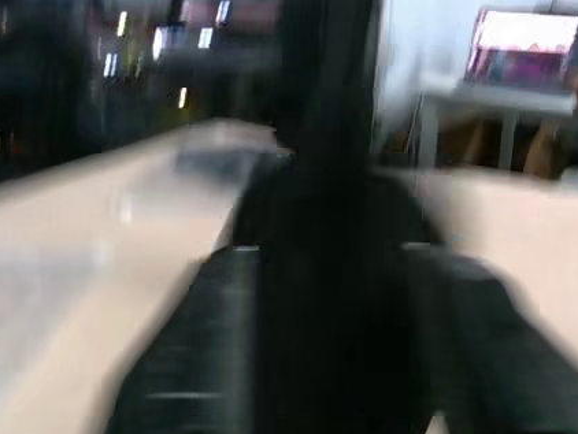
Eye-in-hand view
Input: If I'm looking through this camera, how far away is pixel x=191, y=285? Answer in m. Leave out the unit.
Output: 0.083
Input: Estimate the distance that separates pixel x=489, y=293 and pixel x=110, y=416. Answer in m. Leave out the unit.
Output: 0.054
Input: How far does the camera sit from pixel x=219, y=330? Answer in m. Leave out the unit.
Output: 0.072
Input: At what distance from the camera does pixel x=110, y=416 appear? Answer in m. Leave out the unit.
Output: 0.062
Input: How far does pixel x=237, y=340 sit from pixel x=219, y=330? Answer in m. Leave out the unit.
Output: 0.003
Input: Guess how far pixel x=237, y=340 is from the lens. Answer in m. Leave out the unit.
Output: 0.071
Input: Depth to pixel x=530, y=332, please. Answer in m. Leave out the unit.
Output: 0.073
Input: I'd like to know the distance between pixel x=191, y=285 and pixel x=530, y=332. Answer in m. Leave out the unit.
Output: 0.049
